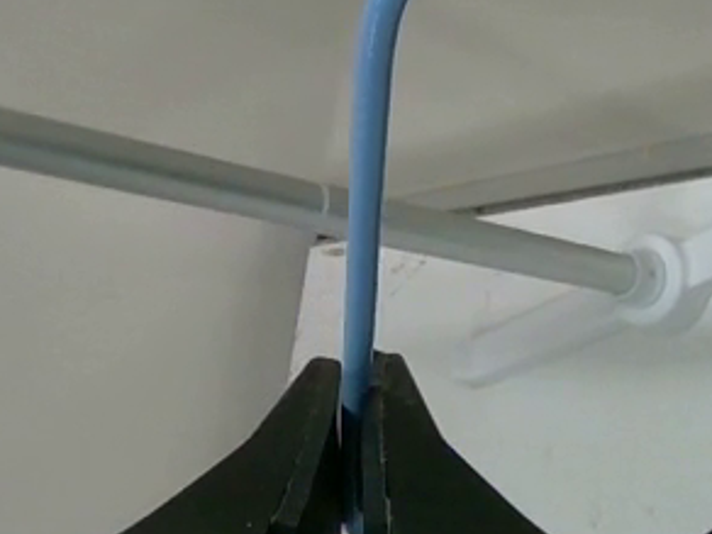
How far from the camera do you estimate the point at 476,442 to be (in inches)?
27.10

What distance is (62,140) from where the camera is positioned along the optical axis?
354 millimetres

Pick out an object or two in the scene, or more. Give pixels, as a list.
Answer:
- blue wire hanger (369, 98)

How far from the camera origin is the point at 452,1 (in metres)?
0.450

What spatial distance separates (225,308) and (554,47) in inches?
23.12

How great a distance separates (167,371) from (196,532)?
896mm

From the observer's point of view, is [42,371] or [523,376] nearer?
[523,376]

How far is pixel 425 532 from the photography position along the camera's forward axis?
8.0cm

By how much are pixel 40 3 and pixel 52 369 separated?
43.7 cm

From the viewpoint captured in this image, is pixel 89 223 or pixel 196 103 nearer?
pixel 196 103

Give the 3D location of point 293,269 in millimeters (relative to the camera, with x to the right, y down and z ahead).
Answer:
(-66, 3, 1044)

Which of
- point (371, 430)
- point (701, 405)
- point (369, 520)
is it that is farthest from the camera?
point (701, 405)

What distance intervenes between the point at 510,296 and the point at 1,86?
403 mm

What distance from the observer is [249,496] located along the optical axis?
9.1 cm

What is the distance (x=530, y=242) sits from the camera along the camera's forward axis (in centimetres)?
48.8

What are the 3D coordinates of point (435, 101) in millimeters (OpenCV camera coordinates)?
(49, -101, 585)

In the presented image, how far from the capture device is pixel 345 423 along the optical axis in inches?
4.87

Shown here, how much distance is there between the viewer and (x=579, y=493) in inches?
23.46
